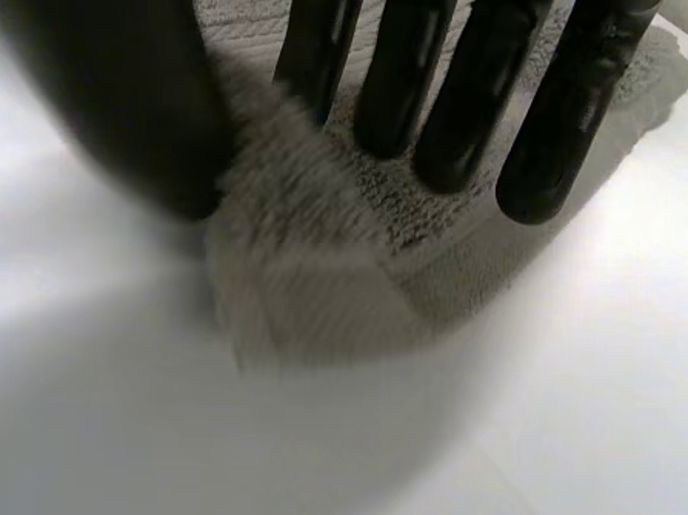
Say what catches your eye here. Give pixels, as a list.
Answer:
- towel [325,266]

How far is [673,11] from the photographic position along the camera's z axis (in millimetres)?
536

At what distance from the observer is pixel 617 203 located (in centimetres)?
34.0

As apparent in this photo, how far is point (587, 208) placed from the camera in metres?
0.329

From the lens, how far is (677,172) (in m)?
0.377
